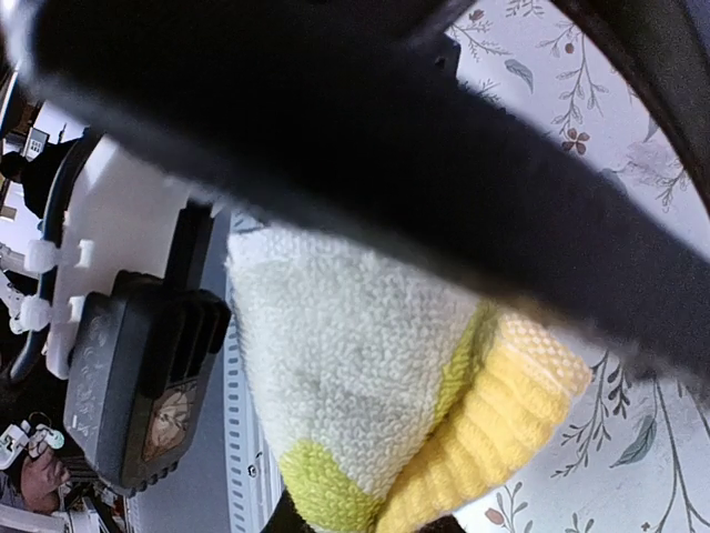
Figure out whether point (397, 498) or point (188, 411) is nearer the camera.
point (397, 498)

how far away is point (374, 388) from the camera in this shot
approx. 0.061 m

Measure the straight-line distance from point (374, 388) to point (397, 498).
approx. 0.025 m

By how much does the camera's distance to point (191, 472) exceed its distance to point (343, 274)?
approx. 0.278 m

